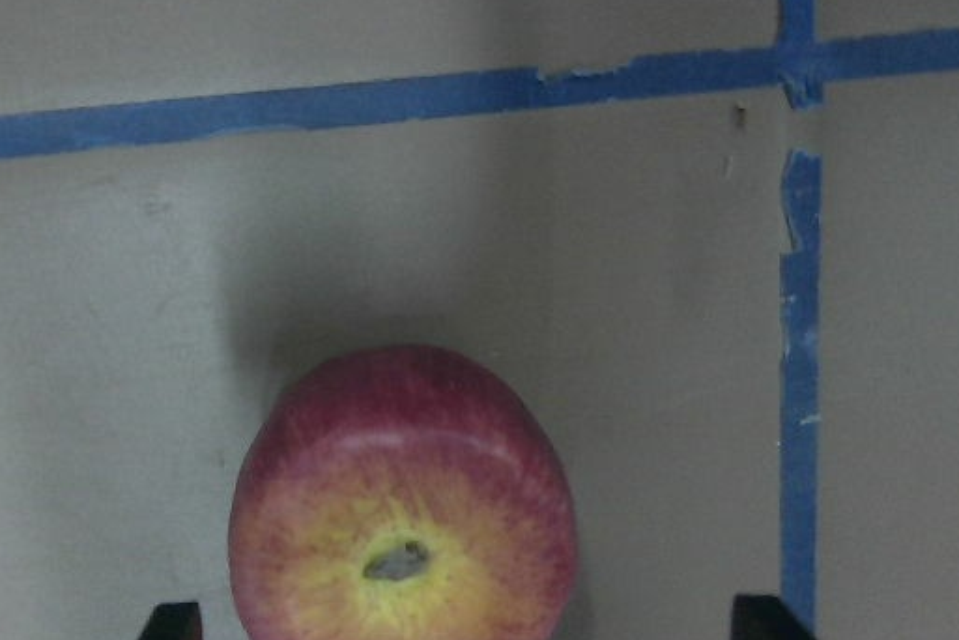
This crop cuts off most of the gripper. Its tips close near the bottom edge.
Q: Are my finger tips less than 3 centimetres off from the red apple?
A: Yes.
